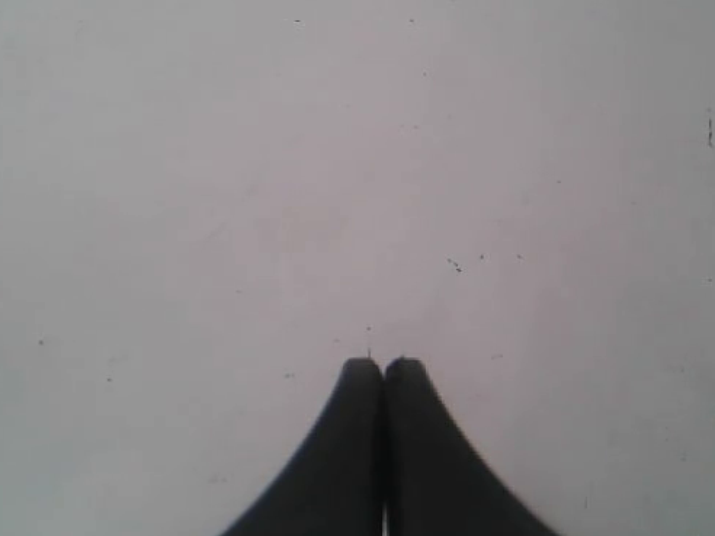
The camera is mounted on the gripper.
Q: Given the point at (x=285, y=266) and the point at (x=25, y=512), return the one farther from the camera.
A: point at (x=285, y=266)
Q: In three-dimensional space, how far apart are the point at (x=554, y=424) and the point at (x=566, y=99), in inches? A rough figure will do.
A: 9
Q: Which is farther out, the point at (x=211, y=157) or the point at (x=566, y=99)?
A: point at (x=566, y=99)
Q: What's the distance to the point at (x=593, y=523) from the camera position, in inches? A rough figure will do.
A: 11
Q: Which is farther from the spot the photo was taken from, the point at (x=554, y=424) or the point at (x=420, y=157)?
A: point at (x=420, y=157)
Q: Estimate the distance that separates the point at (x=420, y=157) and the point at (x=593, y=523). I need it in inches. A rough figure will do.
A: 8
